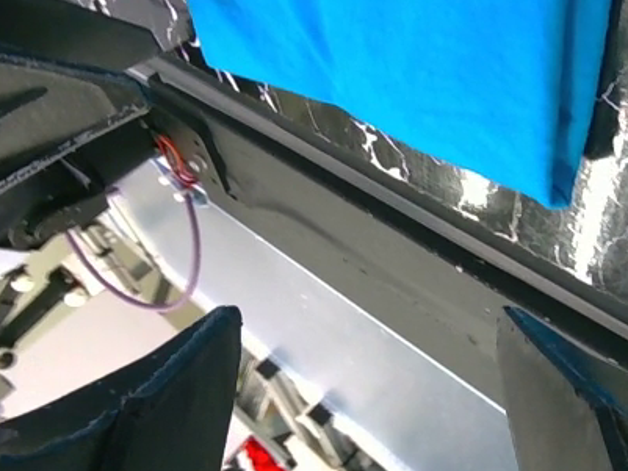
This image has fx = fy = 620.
the surface at (33, 13)/the surface at (147, 255) closer to camera	The surface at (33, 13)
the surface at (227, 323) distance from lens	13.7 cm
the surface at (346, 119) distance to camera	29.8 cm
more remote of the surface at (71, 404) and the surface at (422, 296)	The surface at (422, 296)
